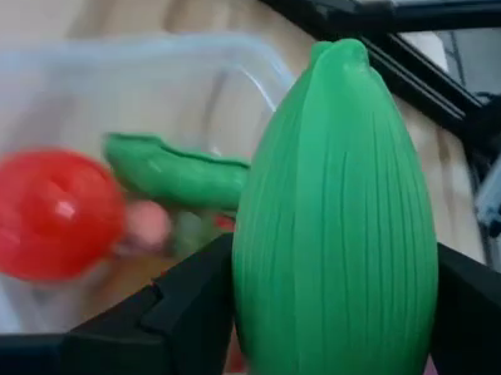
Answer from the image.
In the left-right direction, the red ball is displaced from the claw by 11 cm to the left.
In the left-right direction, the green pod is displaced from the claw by 7 cm to the left.
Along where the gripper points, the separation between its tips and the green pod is 11 cm.
